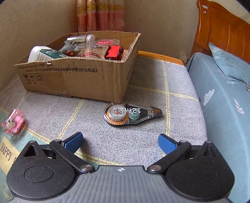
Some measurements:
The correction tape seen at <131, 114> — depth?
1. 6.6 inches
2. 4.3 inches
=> 1
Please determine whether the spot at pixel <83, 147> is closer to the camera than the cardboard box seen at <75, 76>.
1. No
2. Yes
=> 2
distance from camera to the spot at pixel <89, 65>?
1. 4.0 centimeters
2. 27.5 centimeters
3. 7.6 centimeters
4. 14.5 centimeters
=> 4
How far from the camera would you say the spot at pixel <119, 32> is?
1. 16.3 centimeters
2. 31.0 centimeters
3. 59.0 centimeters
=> 2
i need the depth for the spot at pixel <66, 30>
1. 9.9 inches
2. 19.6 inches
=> 2
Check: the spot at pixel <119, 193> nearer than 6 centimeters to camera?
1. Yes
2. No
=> 1
